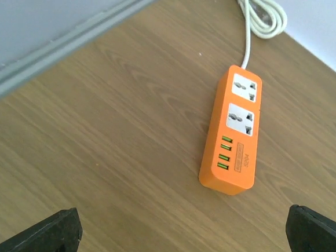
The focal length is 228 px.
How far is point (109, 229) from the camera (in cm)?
19.9
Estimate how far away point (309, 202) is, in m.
0.28
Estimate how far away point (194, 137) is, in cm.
26.6
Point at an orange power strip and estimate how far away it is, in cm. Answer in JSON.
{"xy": [231, 130], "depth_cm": 24.7}
